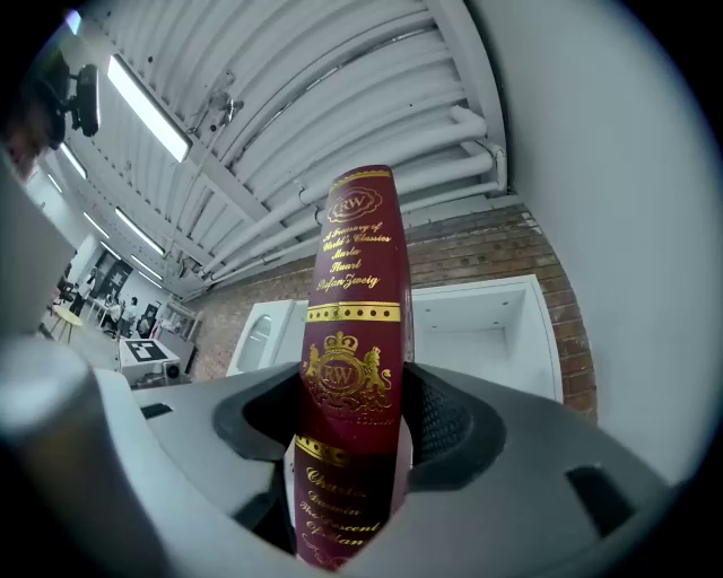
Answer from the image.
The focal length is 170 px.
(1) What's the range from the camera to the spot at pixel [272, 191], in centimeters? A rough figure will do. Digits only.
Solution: 133
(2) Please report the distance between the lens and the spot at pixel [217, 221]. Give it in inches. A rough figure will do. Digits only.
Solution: 69
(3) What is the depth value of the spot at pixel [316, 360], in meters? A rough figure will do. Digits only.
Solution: 0.07
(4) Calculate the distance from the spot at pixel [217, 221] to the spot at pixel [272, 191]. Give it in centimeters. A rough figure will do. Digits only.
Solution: 114
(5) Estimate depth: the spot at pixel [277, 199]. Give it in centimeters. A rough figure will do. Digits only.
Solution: 142
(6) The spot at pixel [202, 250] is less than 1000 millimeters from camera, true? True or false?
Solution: False
